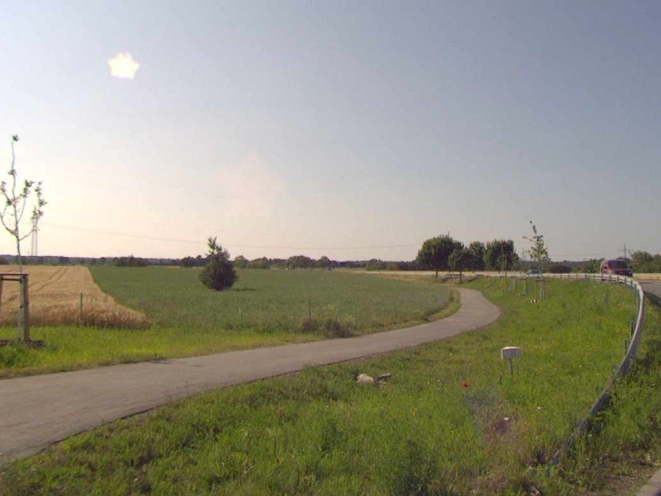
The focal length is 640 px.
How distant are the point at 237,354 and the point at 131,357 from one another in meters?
2.39

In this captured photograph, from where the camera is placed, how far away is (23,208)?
1562 centimetres

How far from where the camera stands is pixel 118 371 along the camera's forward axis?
11.1 metres

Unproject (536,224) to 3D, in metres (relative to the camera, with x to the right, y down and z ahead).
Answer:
(15.93, -1.73, 49.52)

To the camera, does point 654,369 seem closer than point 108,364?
Yes

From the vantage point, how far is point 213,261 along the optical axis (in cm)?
7933

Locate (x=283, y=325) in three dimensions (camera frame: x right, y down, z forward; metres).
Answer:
(-1.63, 2.53, 21.49)

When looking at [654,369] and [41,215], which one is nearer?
[654,369]

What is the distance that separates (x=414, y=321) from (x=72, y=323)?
16.6 metres

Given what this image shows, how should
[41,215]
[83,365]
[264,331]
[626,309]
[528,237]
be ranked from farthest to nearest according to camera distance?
1. [528,237]
2. [264,331]
3. [626,309]
4. [41,215]
5. [83,365]

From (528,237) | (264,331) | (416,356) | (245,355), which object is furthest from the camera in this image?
(528,237)

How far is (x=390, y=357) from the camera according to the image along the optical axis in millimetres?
14343

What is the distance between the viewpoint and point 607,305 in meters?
20.5

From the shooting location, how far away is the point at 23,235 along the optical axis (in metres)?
15.5

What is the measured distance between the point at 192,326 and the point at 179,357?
8.05m

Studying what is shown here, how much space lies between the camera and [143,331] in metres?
20.7

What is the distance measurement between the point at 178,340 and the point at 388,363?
644 cm

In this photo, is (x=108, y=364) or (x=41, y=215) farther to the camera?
(x=41, y=215)

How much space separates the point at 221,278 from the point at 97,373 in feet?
224

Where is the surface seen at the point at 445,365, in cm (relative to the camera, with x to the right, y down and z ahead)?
(244, 240, 1357)

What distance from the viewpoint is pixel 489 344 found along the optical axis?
17854mm

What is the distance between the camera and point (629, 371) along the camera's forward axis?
815 cm

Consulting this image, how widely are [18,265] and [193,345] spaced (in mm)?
4599
